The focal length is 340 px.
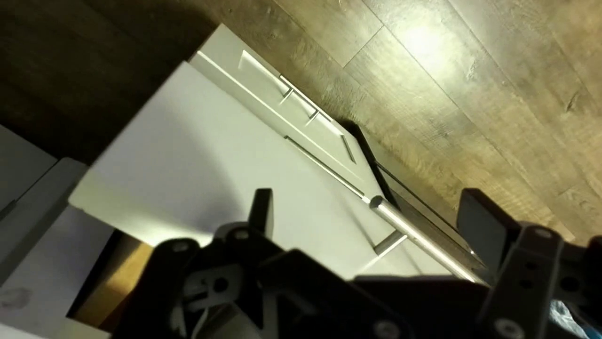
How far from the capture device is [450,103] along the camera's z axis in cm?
100.2

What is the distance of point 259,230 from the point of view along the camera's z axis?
0.125 metres

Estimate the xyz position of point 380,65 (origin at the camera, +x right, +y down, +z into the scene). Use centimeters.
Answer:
(20.8, -28.0, 92.7)

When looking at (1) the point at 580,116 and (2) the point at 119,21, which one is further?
(1) the point at 580,116

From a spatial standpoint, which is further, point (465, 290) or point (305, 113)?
point (305, 113)

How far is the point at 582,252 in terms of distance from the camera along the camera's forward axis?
0.115 m

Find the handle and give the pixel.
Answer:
(423, 237)

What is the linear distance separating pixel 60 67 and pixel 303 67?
1.962ft

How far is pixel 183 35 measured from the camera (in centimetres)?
83.8

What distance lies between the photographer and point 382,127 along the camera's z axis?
1024 mm

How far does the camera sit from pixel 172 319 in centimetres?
8.1

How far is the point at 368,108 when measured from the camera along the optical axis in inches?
38.89

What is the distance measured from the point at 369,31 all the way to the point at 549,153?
2.419ft

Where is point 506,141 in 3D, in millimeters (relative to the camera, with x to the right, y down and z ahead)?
(638, -90, 1085)

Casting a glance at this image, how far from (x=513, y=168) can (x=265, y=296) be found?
1.263 metres

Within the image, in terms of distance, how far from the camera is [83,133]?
0.939 m

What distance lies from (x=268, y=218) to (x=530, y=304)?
3.36 inches

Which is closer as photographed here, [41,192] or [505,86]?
[41,192]
